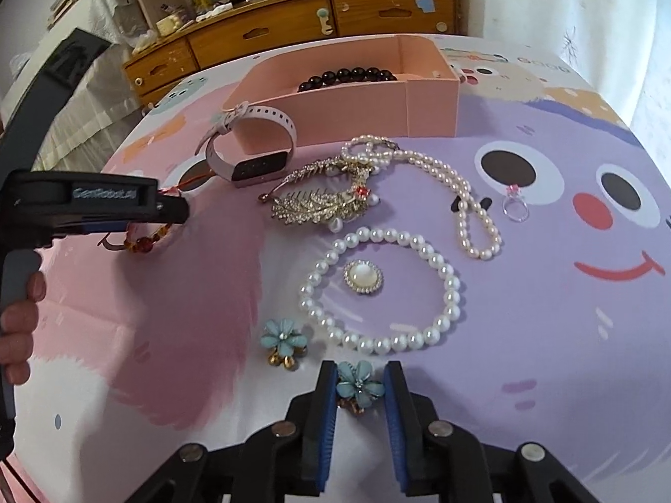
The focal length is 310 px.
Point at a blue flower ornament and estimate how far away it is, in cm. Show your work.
Pixel: (357, 386)
Edge pixels: (344, 362), (371, 406)
Size in the image = √((371 − 344)² + (406 − 362)²) = 52 px
Actual size ≈ 2.2 cm
Depth = focal length × actual size ÷ size in the image = 310 × 2.2 ÷ 52 = 13.1 cm
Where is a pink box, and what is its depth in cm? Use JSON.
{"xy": [415, 106], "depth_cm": 18.2}
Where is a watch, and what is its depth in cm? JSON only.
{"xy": [268, 167], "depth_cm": 19.9}
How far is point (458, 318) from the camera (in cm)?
13.8
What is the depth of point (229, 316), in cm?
15.5
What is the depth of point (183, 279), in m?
0.172
